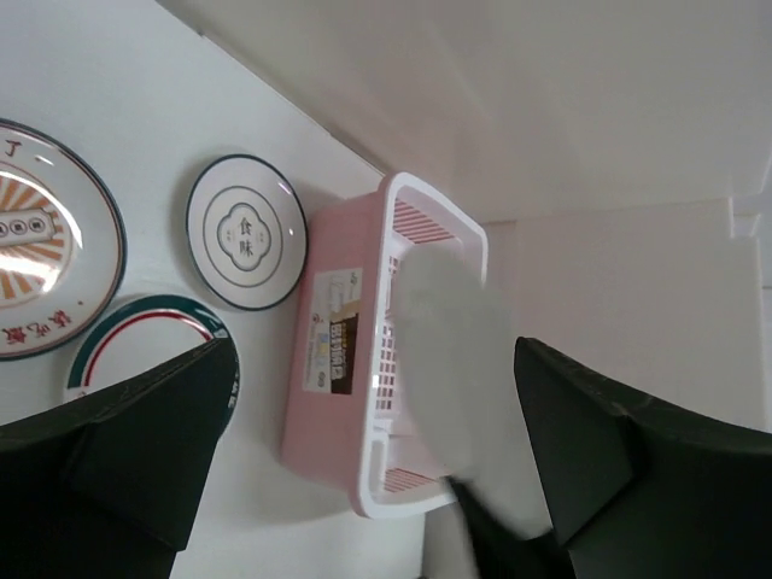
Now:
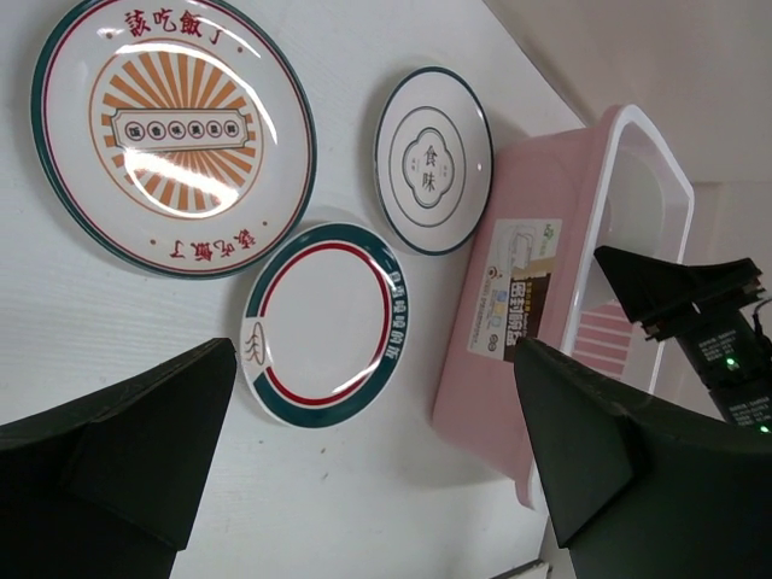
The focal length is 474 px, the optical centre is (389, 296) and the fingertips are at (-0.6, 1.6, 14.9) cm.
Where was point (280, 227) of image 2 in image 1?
[96, 304]
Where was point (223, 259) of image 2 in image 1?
[39, 340]
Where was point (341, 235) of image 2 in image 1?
[163, 304]
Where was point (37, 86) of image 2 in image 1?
out of view
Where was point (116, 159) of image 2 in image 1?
out of view
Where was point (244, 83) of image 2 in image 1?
[44, 187]
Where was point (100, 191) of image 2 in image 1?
out of view
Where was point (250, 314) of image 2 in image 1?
[72, 385]
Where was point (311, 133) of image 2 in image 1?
[119, 221]
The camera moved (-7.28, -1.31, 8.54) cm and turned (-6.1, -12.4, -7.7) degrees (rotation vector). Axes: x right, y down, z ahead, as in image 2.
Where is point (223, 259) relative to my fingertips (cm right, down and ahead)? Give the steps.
Match in image 1: (39, 340)
Lens distortion: too large to triangulate
Estimated depth ≈ 32.9 cm
Right of the camera = (x - centre x) * depth / focal length = (223 - 389) * 32.9 / 474 = -11.5 cm
Down from the camera = (y - centre y) * depth / focal length = (259 - 296) * 32.9 / 474 = -2.6 cm
From the fingertips = (right, down, depth) - fingertips = (-11.5, -2.6, 32.9) - (-0.6, 1.6, 14.9) = (-10.9, -4.2, 18.0) cm
Between the fingers? no
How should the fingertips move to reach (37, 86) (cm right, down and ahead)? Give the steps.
Match in image 1: out of view, so can't triangulate
Estimated depth ≈ 24.4 cm
Right of the camera ≈ -18.4 cm
Down from the camera ≈ -11.0 cm
From the fingertips = (right, down, depth) - fingertips = (-18.4, -11.0, 24.4) - (-0.6, 1.6, 14.9) = (-17.8, -12.6, 9.5) cm
Between the fingers? no
